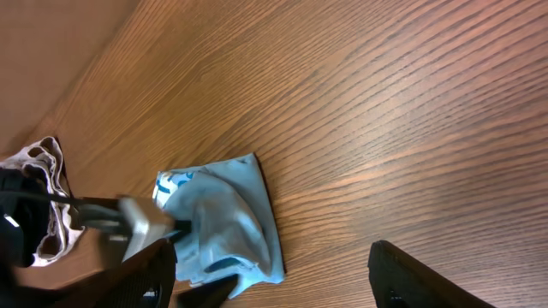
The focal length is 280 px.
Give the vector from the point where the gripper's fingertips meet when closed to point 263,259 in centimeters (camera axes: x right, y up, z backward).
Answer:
(-0.9, -8.8, -22.4)

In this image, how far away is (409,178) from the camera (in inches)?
10.86

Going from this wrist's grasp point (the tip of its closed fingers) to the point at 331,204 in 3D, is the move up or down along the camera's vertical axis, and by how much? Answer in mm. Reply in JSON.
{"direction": "down", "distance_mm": 24}

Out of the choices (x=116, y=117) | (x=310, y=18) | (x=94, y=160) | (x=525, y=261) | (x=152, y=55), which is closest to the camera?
(x=525, y=261)

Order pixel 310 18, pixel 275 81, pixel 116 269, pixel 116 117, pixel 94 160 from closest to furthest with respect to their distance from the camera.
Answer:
pixel 116 269 < pixel 310 18 < pixel 275 81 < pixel 116 117 < pixel 94 160

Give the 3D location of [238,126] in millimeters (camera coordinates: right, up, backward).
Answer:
(-44, 36, -374)

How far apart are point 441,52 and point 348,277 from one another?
0.254m

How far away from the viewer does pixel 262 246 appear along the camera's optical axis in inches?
12.63

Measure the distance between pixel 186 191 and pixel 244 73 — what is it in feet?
0.545

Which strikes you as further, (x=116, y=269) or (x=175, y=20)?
(x=175, y=20)

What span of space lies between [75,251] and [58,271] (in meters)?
0.127

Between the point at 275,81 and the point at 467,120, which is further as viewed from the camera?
the point at 275,81

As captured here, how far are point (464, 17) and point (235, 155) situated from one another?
0.286 m

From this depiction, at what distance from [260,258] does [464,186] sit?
8.63 inches

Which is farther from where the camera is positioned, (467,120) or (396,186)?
(396,186)

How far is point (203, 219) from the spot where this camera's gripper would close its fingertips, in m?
0.229

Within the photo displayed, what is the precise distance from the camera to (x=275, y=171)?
353 mm

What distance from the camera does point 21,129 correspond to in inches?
26.20

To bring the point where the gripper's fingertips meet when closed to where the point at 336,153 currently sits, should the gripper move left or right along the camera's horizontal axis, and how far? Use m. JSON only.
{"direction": "right", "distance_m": 0.073}

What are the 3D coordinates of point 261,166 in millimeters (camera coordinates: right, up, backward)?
(-13, -18, -362)

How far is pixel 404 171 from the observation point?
277mm

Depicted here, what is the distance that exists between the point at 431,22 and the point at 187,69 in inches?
12.34

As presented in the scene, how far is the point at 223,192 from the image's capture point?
328mm

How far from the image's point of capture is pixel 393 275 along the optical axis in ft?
0.254

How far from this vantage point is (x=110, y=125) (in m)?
0.522

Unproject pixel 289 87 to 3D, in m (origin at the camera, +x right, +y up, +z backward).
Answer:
(0.022, 0.077, -0.330)

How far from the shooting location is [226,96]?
14.90 inches
